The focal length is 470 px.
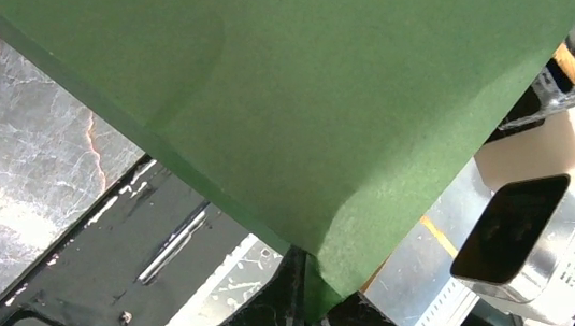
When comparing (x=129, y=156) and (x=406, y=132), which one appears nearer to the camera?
(x=406, y=132)

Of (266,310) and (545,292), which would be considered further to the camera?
(545,292)

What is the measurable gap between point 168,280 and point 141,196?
0.251 ft

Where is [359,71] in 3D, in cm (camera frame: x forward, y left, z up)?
(11.3, -1.7, 2.2)

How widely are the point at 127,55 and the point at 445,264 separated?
2.028 feet

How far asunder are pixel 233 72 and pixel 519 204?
10.5 centimetres

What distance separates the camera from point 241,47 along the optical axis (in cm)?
11.5

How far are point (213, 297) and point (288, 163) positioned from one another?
32.7 centimetres

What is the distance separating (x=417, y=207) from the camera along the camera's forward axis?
114mm

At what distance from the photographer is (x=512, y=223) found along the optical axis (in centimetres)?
15.0

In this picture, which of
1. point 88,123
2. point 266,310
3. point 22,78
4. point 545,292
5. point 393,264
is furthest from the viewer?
point 393,264

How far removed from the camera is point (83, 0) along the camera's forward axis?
0.122 meters

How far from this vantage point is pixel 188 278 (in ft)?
1.276

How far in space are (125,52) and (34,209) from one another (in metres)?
0.232

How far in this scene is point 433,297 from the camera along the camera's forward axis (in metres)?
0.659

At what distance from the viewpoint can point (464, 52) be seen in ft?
0.368

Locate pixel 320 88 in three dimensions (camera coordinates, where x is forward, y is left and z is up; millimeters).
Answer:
(113, -8, 18)

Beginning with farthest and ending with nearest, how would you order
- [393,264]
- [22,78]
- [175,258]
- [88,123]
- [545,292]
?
[393,264] > [175,258] > [88,123] > [22,78] > [545,292]

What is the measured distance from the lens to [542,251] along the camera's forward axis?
13.3 cm

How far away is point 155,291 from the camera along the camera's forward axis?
373 mm

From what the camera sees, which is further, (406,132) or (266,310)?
(406,132)

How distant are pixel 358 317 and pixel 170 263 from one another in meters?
0.317

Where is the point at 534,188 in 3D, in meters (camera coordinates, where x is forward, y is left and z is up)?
(0.150, -0.083, -0.009)
